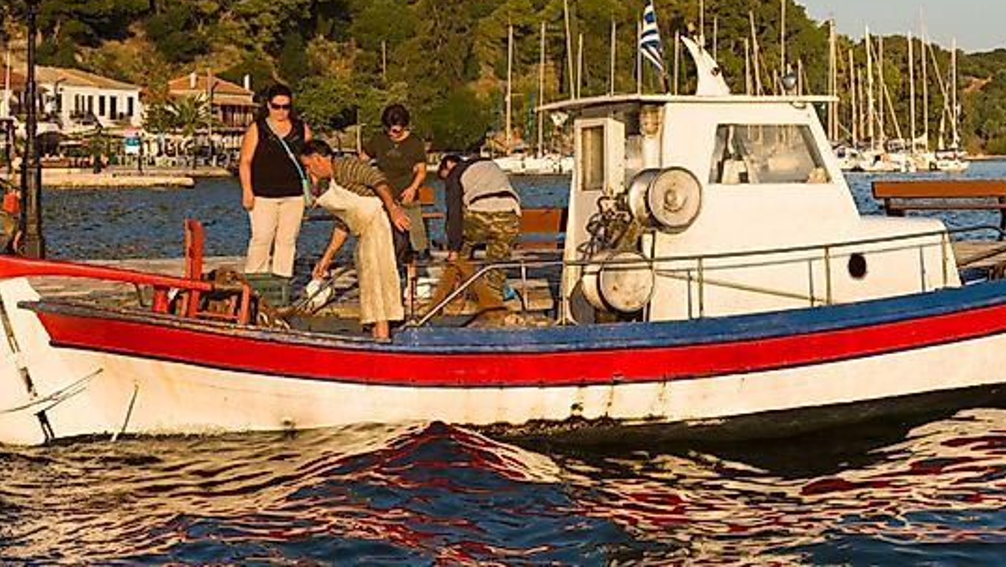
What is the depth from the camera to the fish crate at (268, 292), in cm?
1404.7
